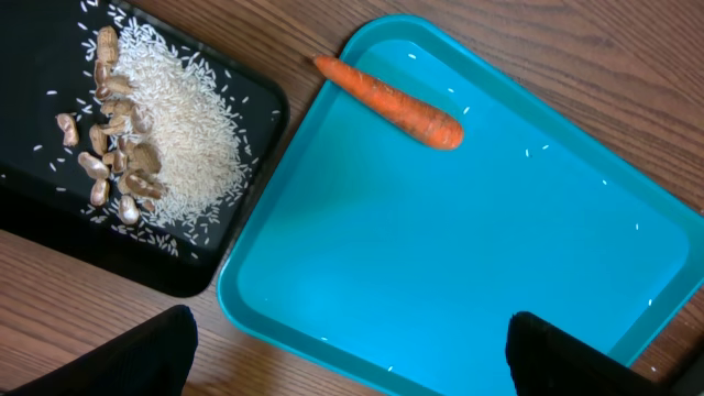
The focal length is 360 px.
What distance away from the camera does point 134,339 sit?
0.07 m

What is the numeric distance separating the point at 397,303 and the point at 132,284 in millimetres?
243

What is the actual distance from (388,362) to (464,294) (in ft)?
0.34

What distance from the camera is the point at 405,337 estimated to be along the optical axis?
1.164 ft

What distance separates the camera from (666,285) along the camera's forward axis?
363 mm

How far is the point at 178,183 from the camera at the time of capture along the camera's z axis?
0.29m

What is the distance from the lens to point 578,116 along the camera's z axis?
310 mm

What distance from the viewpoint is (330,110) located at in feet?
0.95

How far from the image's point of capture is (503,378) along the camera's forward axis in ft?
1.25

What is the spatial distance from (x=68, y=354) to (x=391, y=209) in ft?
1.08

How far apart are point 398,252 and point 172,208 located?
20.0cm

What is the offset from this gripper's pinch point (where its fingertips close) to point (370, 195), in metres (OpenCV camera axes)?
(0.016, -0.037, 0.216)

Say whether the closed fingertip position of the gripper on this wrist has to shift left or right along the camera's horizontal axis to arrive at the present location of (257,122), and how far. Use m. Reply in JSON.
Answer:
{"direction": "left", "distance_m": 0.075}

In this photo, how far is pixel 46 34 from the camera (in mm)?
258

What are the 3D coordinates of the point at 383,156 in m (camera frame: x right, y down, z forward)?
(0.026, -0.036, 0.303)

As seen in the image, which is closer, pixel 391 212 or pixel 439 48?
pixel 439 48

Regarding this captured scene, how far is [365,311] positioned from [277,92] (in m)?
0.21

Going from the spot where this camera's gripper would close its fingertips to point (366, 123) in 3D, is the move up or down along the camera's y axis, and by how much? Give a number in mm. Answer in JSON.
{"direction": "up", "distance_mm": 96}

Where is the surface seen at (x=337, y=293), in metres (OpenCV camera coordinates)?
(-0.015, 0.088, 0.335)

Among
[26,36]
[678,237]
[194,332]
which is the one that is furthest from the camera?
[678,237]

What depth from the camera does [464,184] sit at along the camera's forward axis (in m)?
0.32

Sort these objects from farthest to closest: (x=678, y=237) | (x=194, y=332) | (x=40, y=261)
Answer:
(x=678, y=237), (x=40, y=261), (x=194, y=332)

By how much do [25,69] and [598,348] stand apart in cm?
58.0

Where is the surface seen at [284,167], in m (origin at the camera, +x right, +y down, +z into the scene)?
(-0.056, -0.026, 0.294)

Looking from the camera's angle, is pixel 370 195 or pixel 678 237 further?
pixel 678 237

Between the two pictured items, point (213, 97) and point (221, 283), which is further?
point (221, 283)

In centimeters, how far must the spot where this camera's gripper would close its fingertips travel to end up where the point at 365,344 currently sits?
28.1
